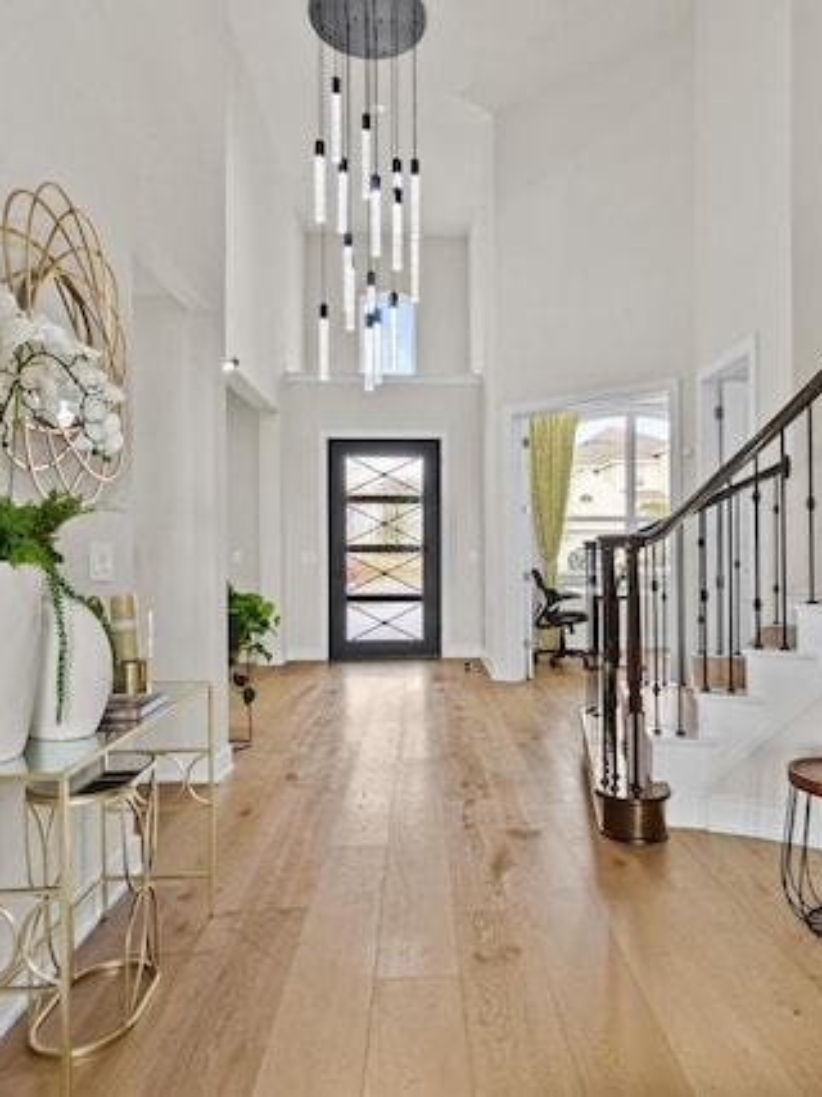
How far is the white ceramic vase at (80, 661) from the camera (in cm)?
176.5
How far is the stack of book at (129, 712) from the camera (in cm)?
200.4
